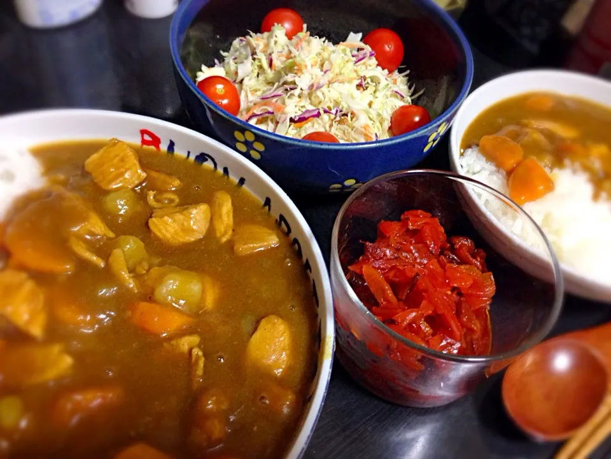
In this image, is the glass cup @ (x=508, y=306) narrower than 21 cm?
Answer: Yes
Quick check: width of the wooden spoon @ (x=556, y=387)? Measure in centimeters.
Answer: About 4.0 cm
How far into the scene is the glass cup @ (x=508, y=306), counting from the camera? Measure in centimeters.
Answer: About 31.5 cm
